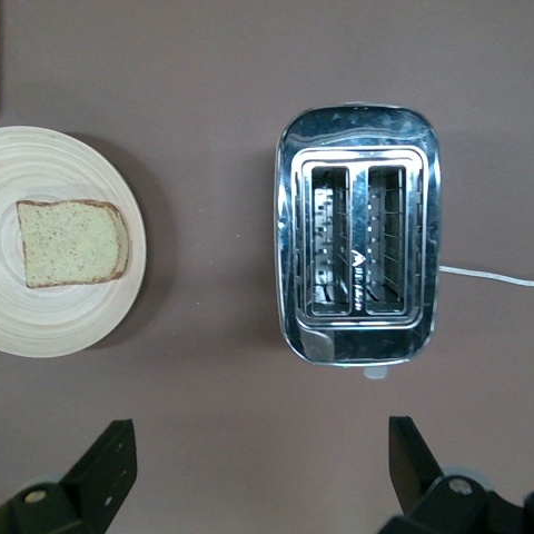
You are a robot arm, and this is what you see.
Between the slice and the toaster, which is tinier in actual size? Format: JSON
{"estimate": "slice"}
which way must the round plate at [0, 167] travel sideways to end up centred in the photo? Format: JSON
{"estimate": "right"}
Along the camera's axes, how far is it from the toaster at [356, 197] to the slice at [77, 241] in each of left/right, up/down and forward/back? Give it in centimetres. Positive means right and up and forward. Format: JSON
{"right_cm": -34.9, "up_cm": -3.1, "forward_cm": 17.2}
